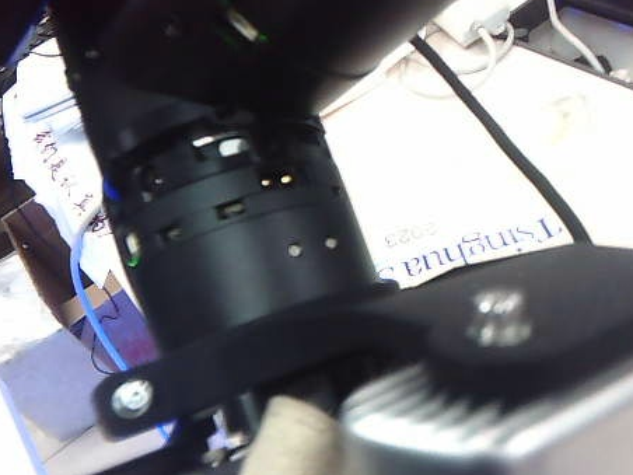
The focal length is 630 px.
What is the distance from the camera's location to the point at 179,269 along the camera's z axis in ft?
0.44

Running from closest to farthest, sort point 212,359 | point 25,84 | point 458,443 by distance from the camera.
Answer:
point 458,443 → point 212,359 → point 25,84

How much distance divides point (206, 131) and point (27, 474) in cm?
43.8

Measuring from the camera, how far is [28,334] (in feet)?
4.15

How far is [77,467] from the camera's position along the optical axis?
1.38m

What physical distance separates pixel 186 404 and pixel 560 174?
461 mm

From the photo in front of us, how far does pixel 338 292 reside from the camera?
13.5 cm

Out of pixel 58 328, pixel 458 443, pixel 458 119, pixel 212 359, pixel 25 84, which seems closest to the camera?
pixel 458 443

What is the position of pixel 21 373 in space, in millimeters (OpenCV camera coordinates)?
(-574, 267, 1280)

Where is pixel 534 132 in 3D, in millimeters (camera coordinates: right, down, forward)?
(191, -92, 554)

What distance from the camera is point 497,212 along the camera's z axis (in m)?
0.47

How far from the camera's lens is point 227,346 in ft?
0.37

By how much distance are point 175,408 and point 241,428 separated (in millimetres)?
13

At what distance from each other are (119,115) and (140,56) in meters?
0.01

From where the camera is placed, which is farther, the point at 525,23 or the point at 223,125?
the point at 525,23

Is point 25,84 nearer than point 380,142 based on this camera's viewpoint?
No

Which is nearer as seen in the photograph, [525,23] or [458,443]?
[458,443]

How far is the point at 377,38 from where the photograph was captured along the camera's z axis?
5.08 inches

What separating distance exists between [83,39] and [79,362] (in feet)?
4.15

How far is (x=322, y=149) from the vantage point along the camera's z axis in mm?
153

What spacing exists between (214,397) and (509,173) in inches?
16.28

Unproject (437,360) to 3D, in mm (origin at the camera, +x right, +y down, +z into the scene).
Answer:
(13, 13, 68)

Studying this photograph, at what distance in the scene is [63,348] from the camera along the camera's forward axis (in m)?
1.27
